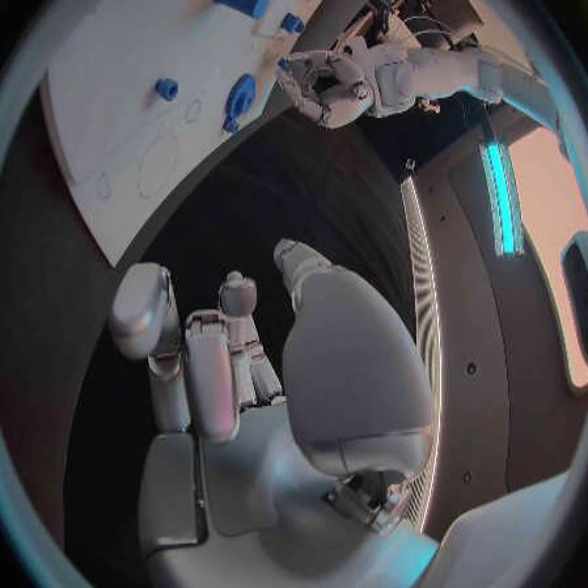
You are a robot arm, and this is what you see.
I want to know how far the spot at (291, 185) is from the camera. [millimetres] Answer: 887 millimeters
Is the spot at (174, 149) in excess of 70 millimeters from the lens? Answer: yes
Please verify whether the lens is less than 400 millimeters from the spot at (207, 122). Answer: yes
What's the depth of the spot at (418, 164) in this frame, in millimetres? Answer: 2267 millimeters
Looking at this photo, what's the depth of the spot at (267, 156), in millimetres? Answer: 825 millimeters
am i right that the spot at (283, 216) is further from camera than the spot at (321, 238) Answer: no
